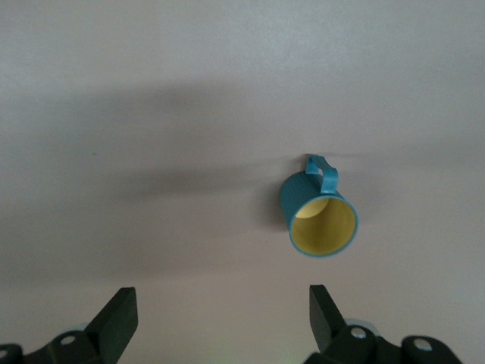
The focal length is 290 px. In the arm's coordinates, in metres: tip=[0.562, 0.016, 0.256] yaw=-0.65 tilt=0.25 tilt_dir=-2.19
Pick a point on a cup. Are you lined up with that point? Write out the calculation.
Cup: pixel (317, 214)
Spot straight below the gripper: (232, 158)
Gap right in the image ~ 0.126 m
Gap up in the image ~ -0.088 m
Image right, in the arm's axes = (cos(yaw), sin(yaw)) = (cos(-0.65), sin(-0.65)) = (0.796, -0.605)
Image up, in the arm's axes = (-sin(yaw), cos(yaw)) = (0.605, 0.796)
Move = gap right * image right + gap up * image up = 0.126 * (0.796, -0.605) + (-0.088) * (0.605, 0.796) = (0.047, -0.146) m
Target = tip + move = (0.562, 0.016) + (0.047, -0.146) = (0.609, -0.130) m
Distance to move = sqrt(0.047**2 + (-0.146)**2) = 0.153 m
Lined up (within 0.02 m)? 0.153 >= 0.02, so no
